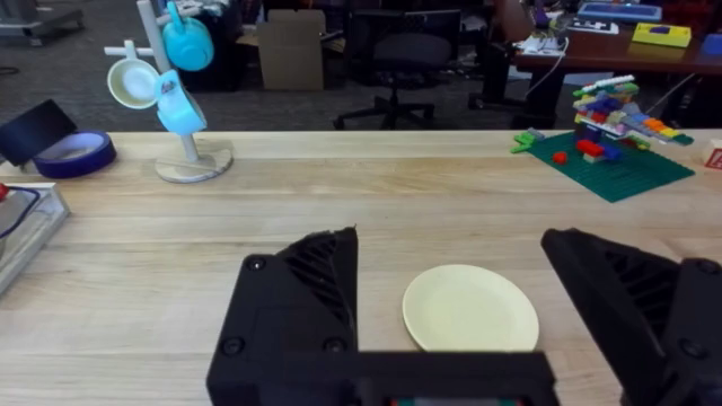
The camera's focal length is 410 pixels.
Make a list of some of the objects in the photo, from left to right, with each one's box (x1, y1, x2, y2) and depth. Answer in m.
1. black tape roll: [0, 99, 77, 166], 0.531 m
2. white tray: [0, 183, 70, 294], 0.463 m
3. blue tape roll: [33, 131, 116, 178], 0.589 m
4. white mug: [107, 39, 159, 109], 0.490 m
5. light blue mug: [156, 70, 206, 136], 0.477 m
6. light blue mug: [162, 1, 214, 71], 0.472 m
7. cardboard box: [257, 10, 325, 90], 2.965 m
8. black office chair: [333, 10, 460, 130], 2.184 m
9. pale yellow plate: [403, 265, 539, 352], 0.369 m
10. green lego baseplate: [527, 133, 695, 203], 0.555 m
11. colorful lego structure: [573, 76, 694, 151], 0.553 m
12. yellow box: [632, 23, 692, 47], 1.396 m

